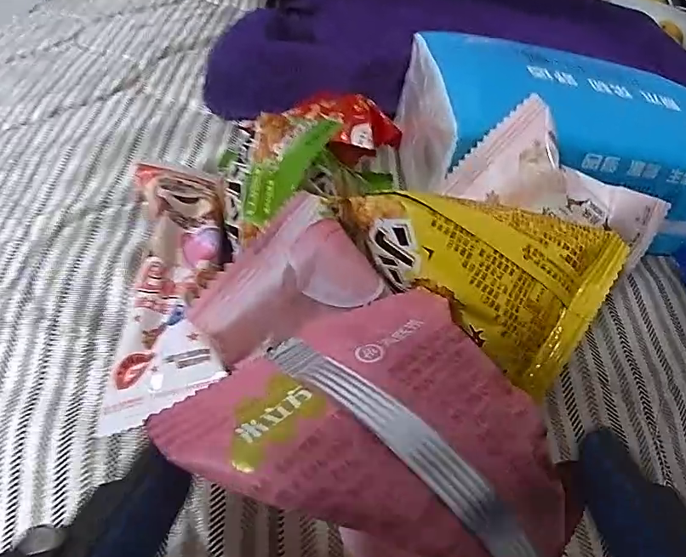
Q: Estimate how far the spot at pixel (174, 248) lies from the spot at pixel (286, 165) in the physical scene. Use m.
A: 0.041 metres
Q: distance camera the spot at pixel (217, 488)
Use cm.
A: 12.9 centimetres
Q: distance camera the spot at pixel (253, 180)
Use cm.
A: 15.5 centimetres
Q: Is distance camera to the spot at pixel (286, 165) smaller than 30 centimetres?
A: Yes
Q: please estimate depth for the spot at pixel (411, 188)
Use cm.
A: 20.9 centimetres
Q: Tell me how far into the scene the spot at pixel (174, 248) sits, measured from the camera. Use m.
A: 0.150 metres
